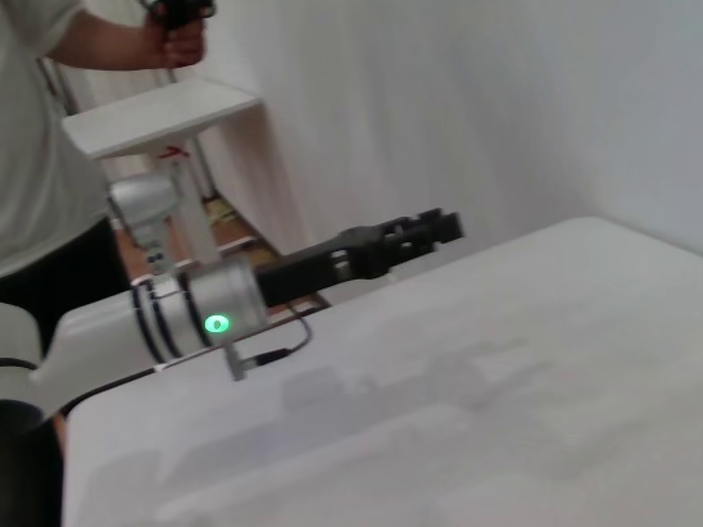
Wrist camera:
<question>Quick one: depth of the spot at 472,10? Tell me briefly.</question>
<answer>The depth is 0.989 m.</answer>
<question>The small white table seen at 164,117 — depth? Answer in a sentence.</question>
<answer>The small white table seen at 164,117 sits about 2.281 m away.</answer>
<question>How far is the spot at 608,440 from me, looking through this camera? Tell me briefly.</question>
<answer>0.538 m.</answer>
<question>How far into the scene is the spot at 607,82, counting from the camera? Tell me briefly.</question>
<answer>Looks like 0.795 m.</answer>
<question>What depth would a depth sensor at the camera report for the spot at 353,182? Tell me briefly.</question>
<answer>It's 1.700 m away.</answer>
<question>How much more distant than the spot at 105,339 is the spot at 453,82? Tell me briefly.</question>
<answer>That's about 0.621 m.</answer>
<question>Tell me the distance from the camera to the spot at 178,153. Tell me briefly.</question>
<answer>Close to 2.323 m.</answer>
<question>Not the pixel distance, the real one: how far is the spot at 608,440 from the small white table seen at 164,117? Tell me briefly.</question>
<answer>Best guess: 1.966 m.</answer>
